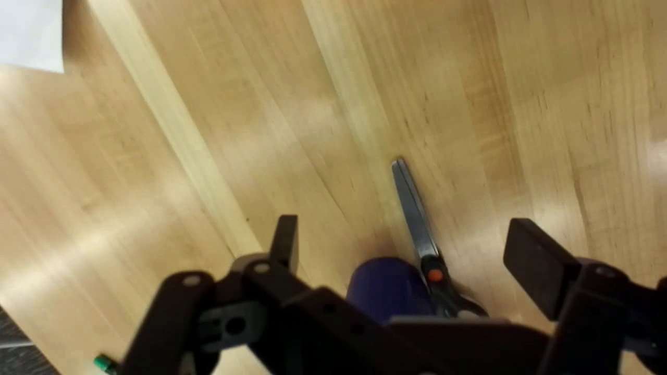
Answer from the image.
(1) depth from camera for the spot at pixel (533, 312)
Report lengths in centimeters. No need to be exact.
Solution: approx. 32 cm
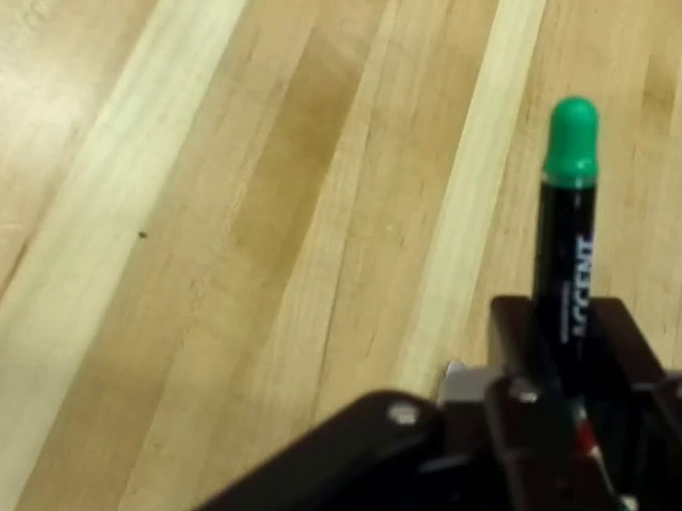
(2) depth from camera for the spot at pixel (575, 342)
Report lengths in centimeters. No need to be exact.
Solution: approx. 15 cm
